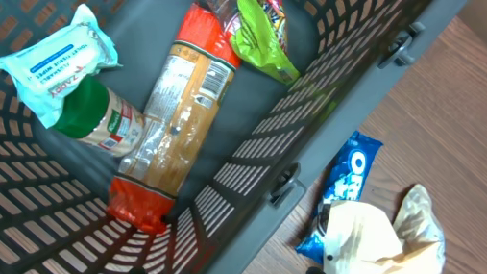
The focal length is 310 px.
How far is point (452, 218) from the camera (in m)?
0.462
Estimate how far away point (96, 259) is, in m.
0.266
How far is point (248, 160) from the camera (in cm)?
28.2
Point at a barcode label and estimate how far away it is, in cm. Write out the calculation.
Pixel: (217, 75)
Endpoints: (208, 95), (222, 64)
Apparent span = sqrt((222 - 208)^2 + (95 - 64)^2) = 34 px
Actual span: about 4.3 cm
Depth = focal length * actual span / apparent span = 310 * 4.3 / 34 = 39.2 cm
